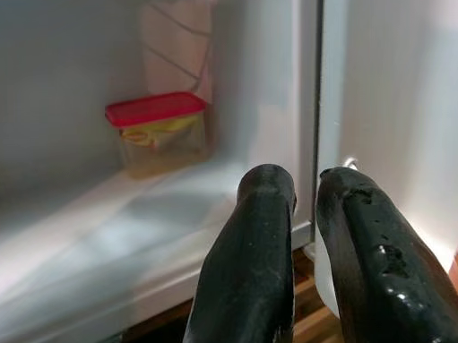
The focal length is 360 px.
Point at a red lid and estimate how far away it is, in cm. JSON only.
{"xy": [154, 107], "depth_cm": 39.3}
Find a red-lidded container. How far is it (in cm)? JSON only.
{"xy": [160, 127], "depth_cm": 38.8}
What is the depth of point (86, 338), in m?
0.250
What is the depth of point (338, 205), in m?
0.078
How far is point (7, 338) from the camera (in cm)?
22.4
